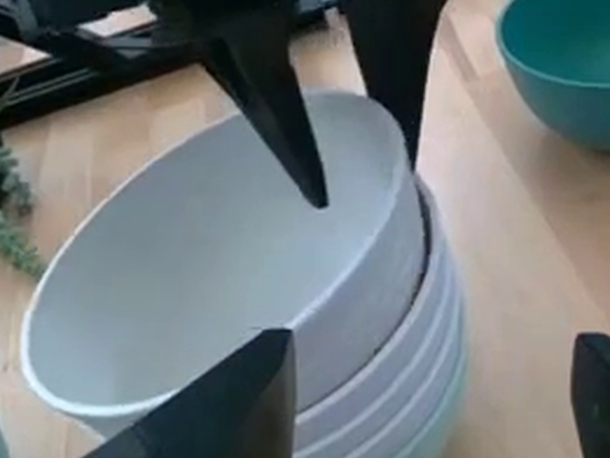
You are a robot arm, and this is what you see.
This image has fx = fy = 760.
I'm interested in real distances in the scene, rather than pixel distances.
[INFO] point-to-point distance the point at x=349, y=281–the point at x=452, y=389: 8.5 centimeters
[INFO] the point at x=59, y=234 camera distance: 55.0 centimeters
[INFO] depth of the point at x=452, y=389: 27.0 centimeters
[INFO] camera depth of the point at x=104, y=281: 29.1 centimeters
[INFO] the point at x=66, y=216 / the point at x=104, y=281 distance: 29.0 centimeters
